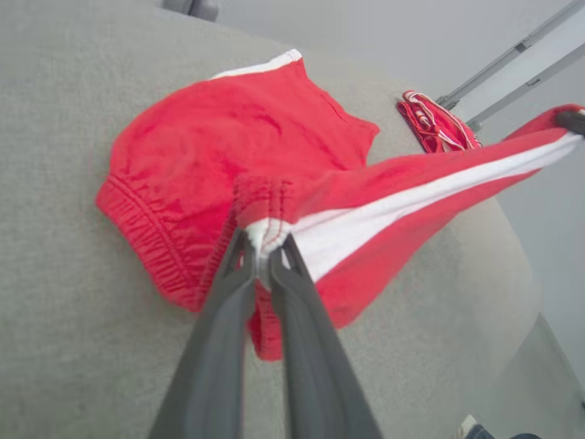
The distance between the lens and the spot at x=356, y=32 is 75cm.
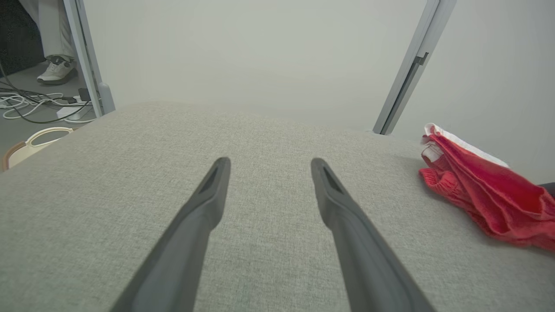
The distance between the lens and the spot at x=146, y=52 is 69cm.
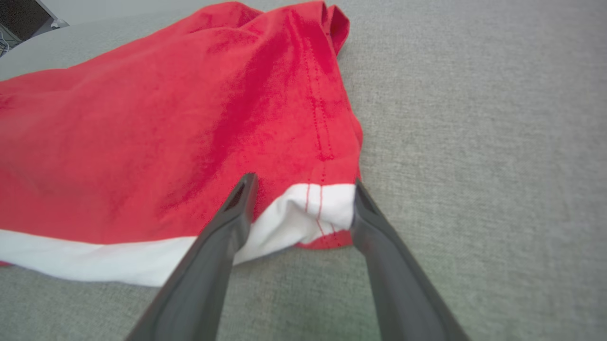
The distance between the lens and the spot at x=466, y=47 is 16cm.
